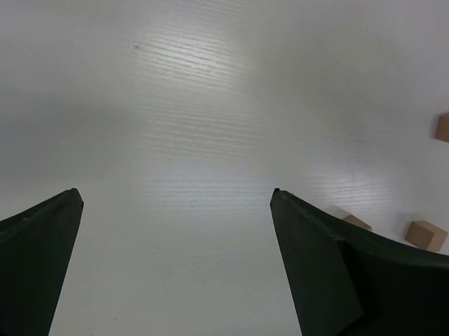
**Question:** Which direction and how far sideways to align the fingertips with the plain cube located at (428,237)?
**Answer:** Just about 31.7 centimetres right.

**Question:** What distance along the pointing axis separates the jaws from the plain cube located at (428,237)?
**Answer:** Close to 10.3 centimetres.

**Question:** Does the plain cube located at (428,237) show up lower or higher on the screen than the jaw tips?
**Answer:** The plain cube located at (428,237) is lower in the shot.

